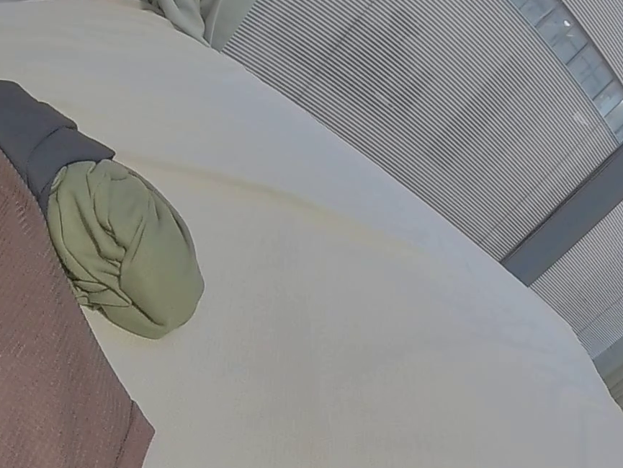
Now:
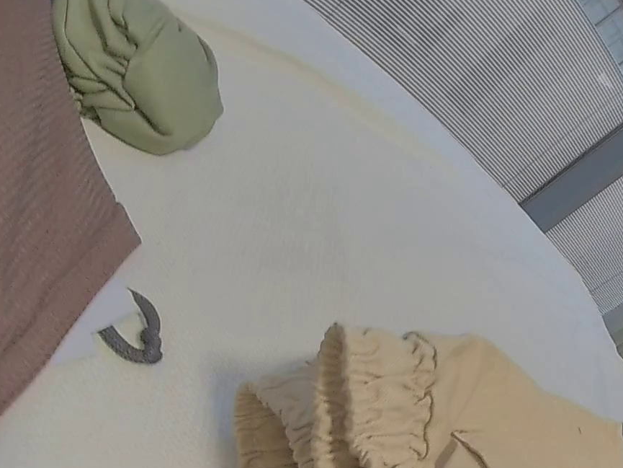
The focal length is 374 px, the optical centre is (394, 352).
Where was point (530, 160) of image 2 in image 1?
[515, 206]
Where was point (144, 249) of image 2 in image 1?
[158, 436]
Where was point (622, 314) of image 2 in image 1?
[620, 351]
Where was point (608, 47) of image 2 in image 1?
[580, 84]
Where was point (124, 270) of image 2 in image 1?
[147, 459]
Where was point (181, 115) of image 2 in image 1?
[171, 305]
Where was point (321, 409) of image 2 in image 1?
out of view
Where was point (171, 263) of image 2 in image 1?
[180, 442]
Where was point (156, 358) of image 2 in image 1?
out of view
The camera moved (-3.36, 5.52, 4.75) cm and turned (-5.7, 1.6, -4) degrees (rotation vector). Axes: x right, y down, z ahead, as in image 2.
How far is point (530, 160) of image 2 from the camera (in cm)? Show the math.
Same point in image 1: (515, 206)
Lens distortion: too large to triangulate
Estimated depth ≈ 126.5 cm
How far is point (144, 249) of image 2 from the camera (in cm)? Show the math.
Same point in image 1: (158, 436)
Lens distortion: too large to triangulate
Estimated depth ≈ 12.2 cm
